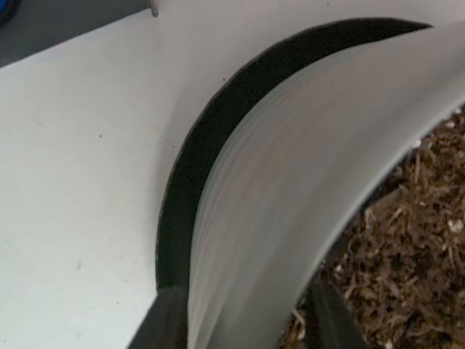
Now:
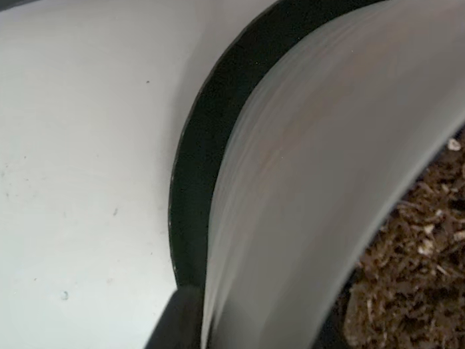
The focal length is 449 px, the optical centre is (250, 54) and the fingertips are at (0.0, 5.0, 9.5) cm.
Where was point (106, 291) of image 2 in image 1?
[76, 345]
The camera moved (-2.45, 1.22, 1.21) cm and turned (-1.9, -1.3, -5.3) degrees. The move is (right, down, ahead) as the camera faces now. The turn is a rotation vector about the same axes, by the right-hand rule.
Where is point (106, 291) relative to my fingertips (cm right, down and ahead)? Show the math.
Match in image 1: (76, 345)
Lens distortion: small
Without the rotation = (76, 345) rotated by (1.9, 1.3, 5.3) degrees = (66, 306)
Parallax in x = 66 - 106 = -40 px
Pixels from centre = 66 - 250 = -184 px
Depth = (focal length * move right - pixels from centre * move ahead) / parallax = (449 * (-2.45) - (-184) * 1.21) / (-40) = (-1100.05 - (-222.64)) / (-40) = -877.41 / (-40) = 21.9 cm
Right of the camera ~ -7.0 cm
Down from the camera ~ 10.9 cm
From the fingertips = (right, down, depth) - fingertips = (-7.0, 10.9, 21.9) - (0.0, 5.0, 9.5) = (-7.0, 5.9, 12.4) cm
Between the fingers? no
